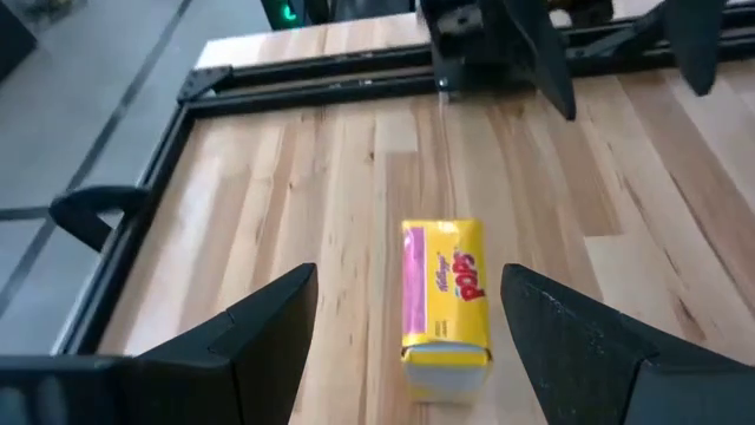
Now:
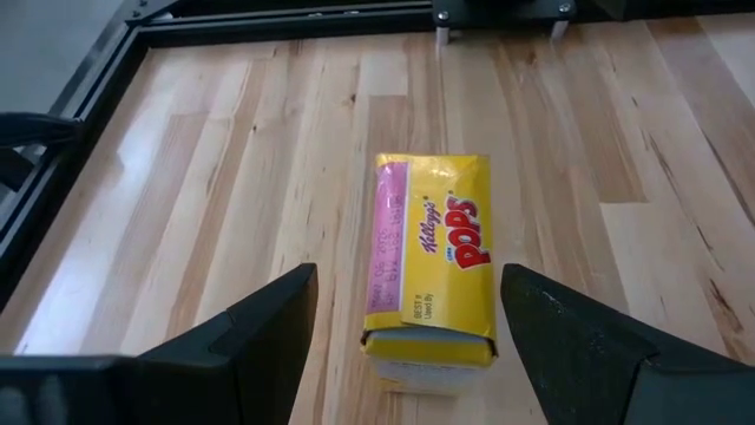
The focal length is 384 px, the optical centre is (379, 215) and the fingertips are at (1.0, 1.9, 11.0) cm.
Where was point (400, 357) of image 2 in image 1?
[428, 365]
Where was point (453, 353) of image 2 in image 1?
[463, 359]
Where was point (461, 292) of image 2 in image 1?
[466, 317]
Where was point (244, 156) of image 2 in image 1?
[284, 209]
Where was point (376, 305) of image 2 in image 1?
[410, 328]
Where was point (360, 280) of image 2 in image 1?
[387, 309]
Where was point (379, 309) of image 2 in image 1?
[411, 331]
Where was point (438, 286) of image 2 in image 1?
[450, 314]
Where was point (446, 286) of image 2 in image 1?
[456, 314]
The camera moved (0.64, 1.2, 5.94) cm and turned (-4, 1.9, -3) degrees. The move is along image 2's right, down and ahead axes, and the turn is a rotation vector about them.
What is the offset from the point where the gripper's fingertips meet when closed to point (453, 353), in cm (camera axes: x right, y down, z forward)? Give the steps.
In image 1: (463, 359)
Lens distortion: small
Corrected for the turn = (463, 359) rotated by (4, -1.9, 3) degrees = (441, 332)
Disparity in y = 332 - 353 = -21 px
Pixels from centre = 332 - 215 = 117 px
Depth = (focal length * move down - pixels from centre * move ahead) / disparity = (384 * 1.2 - 117 * 5.94) / (-21) = (460.8 - 694.98) / (-21) = -234.18 / (-21) = 11.2 cm
Right of the camera = (x - centre x) * depth / focal length = (453 - 379) * 11.2 / 384 = 2.2 cm
Down from the camera = (y - centre y) * depth / focal length = (353 - 215) * 11.2 / 384 = 4.0 cm
Offset = (right, down, depth) - fingertips = (2.2, 4.0, 11.2) - (1.0, 1.9, 11.0) = (1.2, 2.1, 0.2) cm
Would the fingertips close on that exact spot? no
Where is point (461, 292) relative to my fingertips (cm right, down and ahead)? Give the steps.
In image 1: (466, 317)
Lens distortion: small
Corrected for the turn = (466, 317) rotated by (4, -1.9, 3) degrees = (447, 292)
Disparity in x = 447 - 461 = -14 px
Pixels from centre = 447 - 379 = 68 px
Depth = (focal length * move right - pixels from centre * move ahead) / disparity = (384 * 0.64 - 68 * 5.94) / (-14) = (245.76 - 403.92) / (-14) = -158.16 / (-14) = 11.3 cm
Right of the camera = (x - centre x) * depth / focal length = (461 - 379) * 11.3 / 384 = 2.4 cm
Down from the camera = (y - centre y) * depth / focal length = (292 - 215) * 11.3 / 384 = 2.3 cm
Offset = (right, down, depth) - fingertips = (2.4, 2.3, 11.3) - (1.0, 1.9, 11.0) = (1.4, 0.4, 0.3) cm
Would the fingertips close on that exact spot? yes
